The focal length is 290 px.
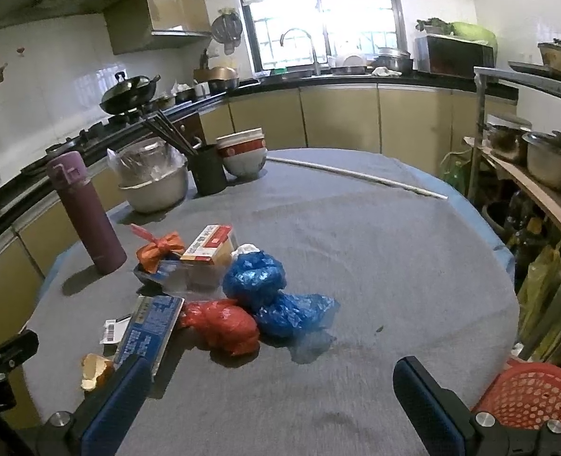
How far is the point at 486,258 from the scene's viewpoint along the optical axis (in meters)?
0.325

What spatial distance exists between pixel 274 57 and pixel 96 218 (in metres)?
2.154

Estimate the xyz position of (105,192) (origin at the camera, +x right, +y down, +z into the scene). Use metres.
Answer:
(-0.537, -0.128, 0.785)

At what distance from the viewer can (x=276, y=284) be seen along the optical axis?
306 millimetres

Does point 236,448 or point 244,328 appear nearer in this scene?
point 236,448

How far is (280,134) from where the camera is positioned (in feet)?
5.450

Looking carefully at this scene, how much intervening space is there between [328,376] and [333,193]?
385 mm

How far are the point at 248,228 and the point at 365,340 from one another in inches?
11.33

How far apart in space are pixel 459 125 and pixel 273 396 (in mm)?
1689

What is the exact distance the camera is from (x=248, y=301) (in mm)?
295

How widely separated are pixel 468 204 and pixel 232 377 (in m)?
0.503

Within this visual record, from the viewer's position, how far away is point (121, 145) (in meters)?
0.852

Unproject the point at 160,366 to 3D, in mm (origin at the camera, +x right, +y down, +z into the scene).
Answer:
(-132, 149, 275)

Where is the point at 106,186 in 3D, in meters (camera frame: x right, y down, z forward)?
(-0.536, -0.148, 0.790)

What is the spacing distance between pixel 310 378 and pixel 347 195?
14.98 inches

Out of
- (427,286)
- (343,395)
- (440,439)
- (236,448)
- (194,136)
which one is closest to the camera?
(440,439)

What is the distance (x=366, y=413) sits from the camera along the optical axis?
0.674ft

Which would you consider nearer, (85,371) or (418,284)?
(85,371)

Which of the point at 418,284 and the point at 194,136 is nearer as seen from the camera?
the point at 418,284

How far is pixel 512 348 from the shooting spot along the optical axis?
9.30 inches

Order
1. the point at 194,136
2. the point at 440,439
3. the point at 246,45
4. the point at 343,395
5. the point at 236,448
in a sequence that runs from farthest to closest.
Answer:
1. the point at 246,45
2. the point at 194,136
3. the point at 343,395
4. the point at 236,448
5. the point at 440,439

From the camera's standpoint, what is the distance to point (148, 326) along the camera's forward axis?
269mm

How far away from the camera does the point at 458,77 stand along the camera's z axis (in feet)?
4.365
